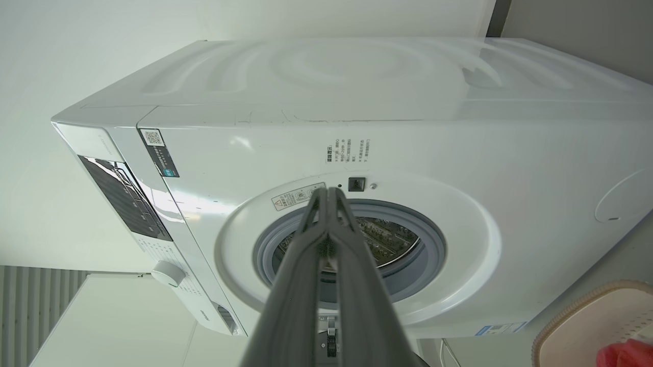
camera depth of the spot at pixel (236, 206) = 0.334 meters.
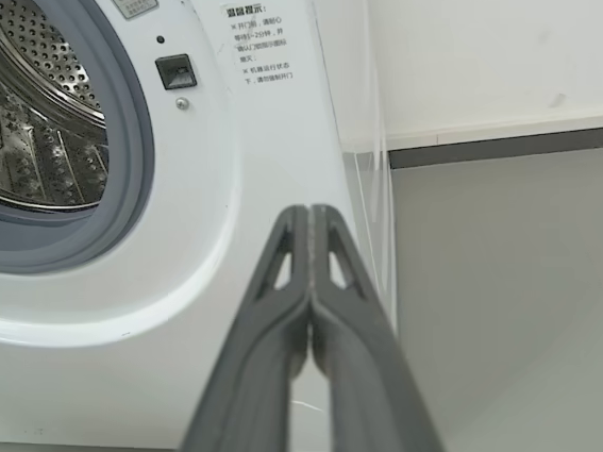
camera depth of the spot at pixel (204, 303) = 0.446 meters.
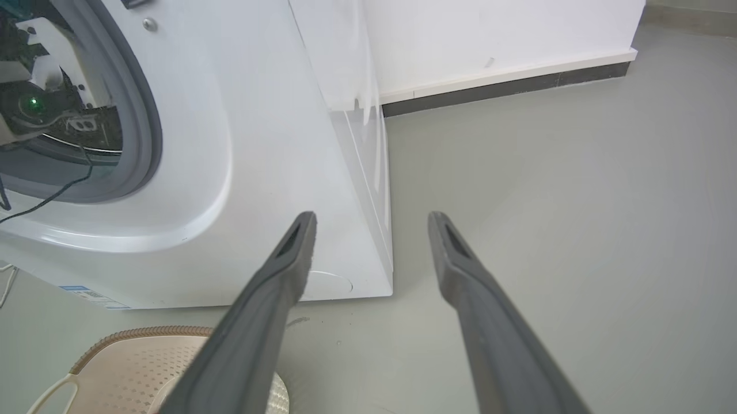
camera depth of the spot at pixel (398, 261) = 0.544 meters.
